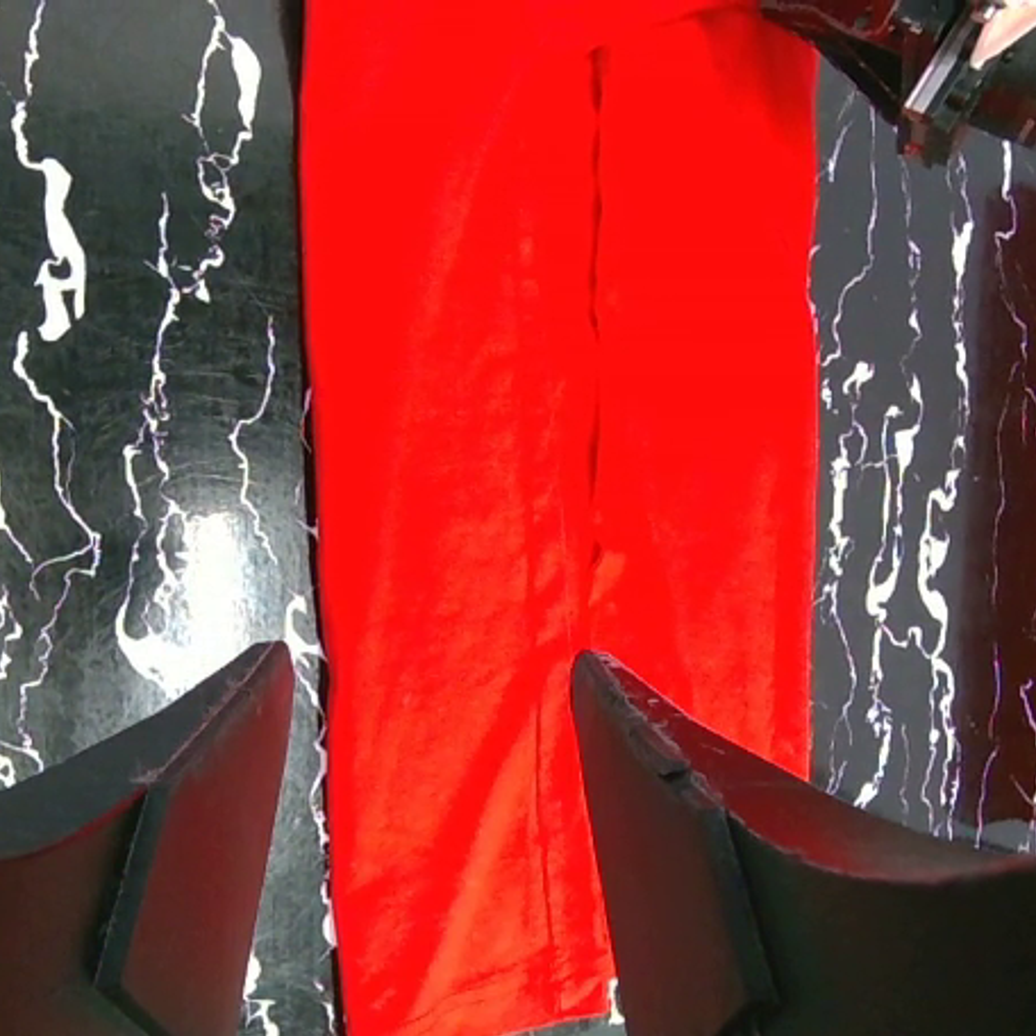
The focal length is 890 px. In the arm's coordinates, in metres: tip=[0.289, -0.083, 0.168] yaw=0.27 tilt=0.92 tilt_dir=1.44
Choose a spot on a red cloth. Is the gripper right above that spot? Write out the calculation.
Red cloth: at (557, 194)
Going straight down, the gripper lands at: (211, 592)
Gap right in the image ~ 0.125 m
Gap up in the image ~ 0.147 m
Image right, in the arm's axes = (cos(yaw), sin(yaw)) = (cos(0.27), sin(0.27)) = (0.964, 0.267)
Image up, in the arm's axes = (-sin(yaw), cos(yaw)) = (-0.267, 0.964)
Move = gap right * image right + gap up * image up = 0.125 * (0.964, 0.267) + 0.147 * (-0.267, 0.964) = (0.081, 0.175) m
New position = tip + move = (0.289, -0.083) + (0.081, 0.175) = (0.370, 0.092) m
Length of the move = sqrt(0.081**2 + 0.175**2) = 0.193 m
Lined up (within 0.02 m)? 0.193 >= 0.02, so no
